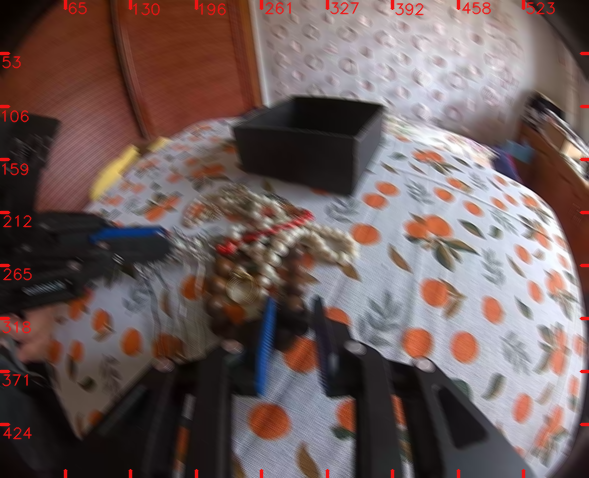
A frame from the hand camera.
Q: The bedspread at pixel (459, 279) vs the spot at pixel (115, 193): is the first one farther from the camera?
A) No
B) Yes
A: A)
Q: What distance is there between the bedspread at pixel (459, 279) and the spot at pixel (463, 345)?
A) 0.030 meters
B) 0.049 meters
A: B)
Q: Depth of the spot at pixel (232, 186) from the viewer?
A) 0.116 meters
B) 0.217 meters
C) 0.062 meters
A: B)
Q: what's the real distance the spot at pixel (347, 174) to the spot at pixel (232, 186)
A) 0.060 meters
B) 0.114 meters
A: B)
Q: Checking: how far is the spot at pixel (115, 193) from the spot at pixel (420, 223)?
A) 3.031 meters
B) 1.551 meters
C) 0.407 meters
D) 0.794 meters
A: C)
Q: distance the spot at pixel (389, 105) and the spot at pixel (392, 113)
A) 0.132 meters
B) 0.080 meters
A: B)
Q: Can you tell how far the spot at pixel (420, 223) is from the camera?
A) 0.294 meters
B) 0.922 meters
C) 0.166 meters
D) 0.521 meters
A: C)
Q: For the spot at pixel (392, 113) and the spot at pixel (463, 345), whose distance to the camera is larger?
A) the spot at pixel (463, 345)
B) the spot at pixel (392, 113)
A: B)
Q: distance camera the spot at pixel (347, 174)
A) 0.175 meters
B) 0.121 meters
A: A)
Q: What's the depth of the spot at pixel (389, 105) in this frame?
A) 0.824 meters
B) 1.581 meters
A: B)
